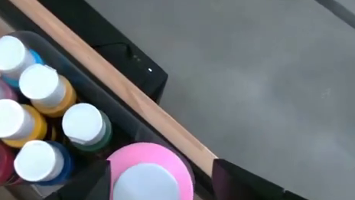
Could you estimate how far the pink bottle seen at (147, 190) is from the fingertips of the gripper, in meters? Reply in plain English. The straight-line distance between the gripper tips and the pink bottle seen at (147, 190) is 0.017 m.
